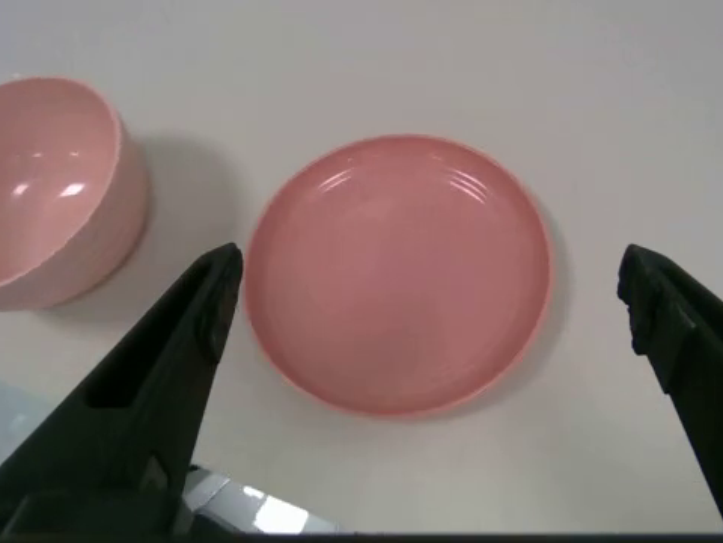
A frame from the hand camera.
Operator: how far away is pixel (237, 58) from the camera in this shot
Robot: about 38.3 cm
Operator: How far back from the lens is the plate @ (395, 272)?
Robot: about 28.6 cm
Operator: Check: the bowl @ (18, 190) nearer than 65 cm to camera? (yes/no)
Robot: yes
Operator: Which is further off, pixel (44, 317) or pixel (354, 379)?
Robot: pixel (44, 317)
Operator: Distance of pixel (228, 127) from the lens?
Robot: about 35.5 cm
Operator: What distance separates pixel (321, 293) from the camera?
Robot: about 28.8 cm
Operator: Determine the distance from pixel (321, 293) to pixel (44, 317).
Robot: about 17.5 cm
